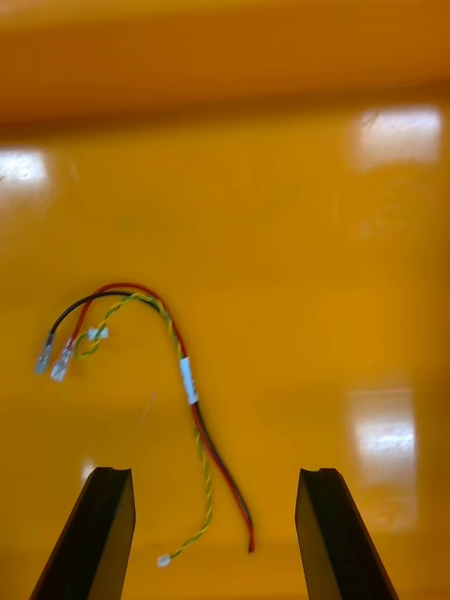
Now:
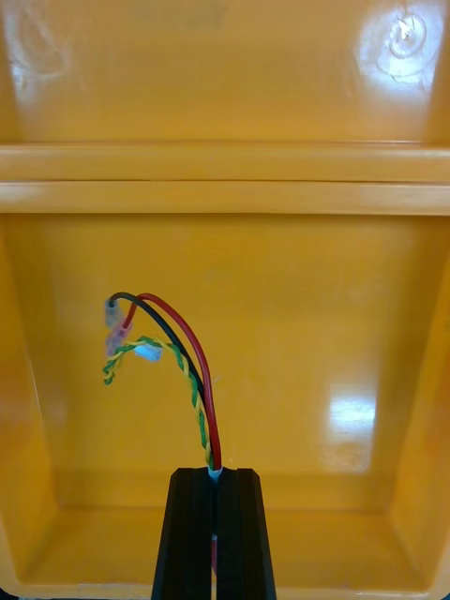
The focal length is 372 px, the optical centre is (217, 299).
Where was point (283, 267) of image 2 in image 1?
[240, 202]
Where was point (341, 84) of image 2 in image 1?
out of view
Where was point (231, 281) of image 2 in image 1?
[159, 233]
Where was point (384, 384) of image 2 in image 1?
[426, 386]
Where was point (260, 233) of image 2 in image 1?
[195, 147]
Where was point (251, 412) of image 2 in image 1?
[221, 446]
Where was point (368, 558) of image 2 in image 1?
out of view
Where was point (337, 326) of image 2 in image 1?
[339, 295]
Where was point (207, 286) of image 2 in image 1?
[123, 244]
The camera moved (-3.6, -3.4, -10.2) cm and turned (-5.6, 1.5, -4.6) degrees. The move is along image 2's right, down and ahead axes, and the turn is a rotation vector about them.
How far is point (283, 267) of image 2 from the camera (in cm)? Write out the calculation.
In image 1: (240, 202)
Lens distortion: small
Corrected for the turn = (240, 202) rotated by (5.6, -1.5, 4.6) degrees = (240, 164)
Parallax in y = 164 − 267 = -103 px
Pixels from centre = 164 − 299 = -135 px
Depth = (focal length × move down − pixels from centre × move ahead) ÷ parallax = (372 × (-3.4) − (-135) × (-10.2)) ÷ (-103) = (-1264.8 − 1377) ÷ (-103) = -2641.8 ÷ (-103) = 25.6 cm
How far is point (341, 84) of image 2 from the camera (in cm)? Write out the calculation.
In image 1: out of view, so can't triangulate
Depth by eye ≈ 21.7 cm
